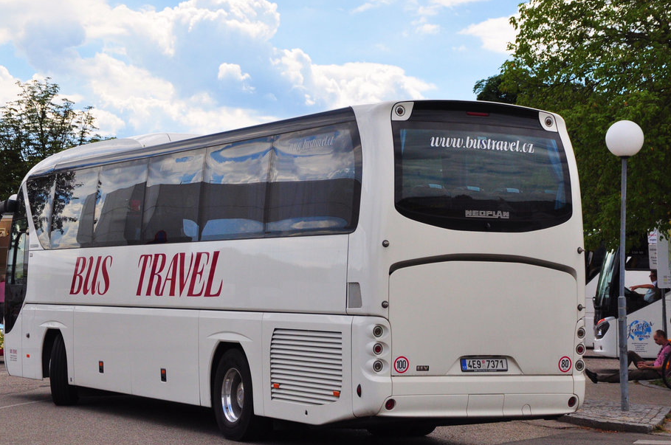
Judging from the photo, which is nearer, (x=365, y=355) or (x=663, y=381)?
(x=365, y=355)

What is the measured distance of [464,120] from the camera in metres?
10.7

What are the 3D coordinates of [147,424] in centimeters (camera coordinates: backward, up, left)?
(-1351, -250, 233)

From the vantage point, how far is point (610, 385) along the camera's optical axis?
20.0 metres

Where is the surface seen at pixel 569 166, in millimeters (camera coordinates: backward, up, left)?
(-11161, 576, -2401)

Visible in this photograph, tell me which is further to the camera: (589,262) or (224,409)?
(589,262)

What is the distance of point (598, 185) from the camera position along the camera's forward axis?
62.1ft

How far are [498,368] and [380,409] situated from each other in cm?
132

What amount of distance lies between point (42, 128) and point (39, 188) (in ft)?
153

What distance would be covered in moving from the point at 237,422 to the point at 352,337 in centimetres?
237

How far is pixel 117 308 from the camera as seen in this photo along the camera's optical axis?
46.9 ft

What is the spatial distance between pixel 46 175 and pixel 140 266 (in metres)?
4.06

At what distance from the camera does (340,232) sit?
10.4m

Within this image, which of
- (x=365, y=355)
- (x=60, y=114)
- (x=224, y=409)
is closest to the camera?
(x=365, y=355)

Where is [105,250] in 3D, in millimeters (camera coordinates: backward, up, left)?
(-14677, -377, 3092)

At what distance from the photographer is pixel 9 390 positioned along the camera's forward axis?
61.1ft

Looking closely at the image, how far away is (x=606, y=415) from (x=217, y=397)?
5.24 meters

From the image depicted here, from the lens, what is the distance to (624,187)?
47.4 ft

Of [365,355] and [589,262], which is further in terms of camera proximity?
[589,262]

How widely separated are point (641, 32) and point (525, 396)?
1054 centimetres

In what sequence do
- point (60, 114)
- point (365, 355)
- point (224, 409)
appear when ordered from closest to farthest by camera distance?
1. point (365, 355)
2. point (224, 409)
3. point (60, 114)

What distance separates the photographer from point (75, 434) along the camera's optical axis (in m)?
12.3

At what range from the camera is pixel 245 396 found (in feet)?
38.0
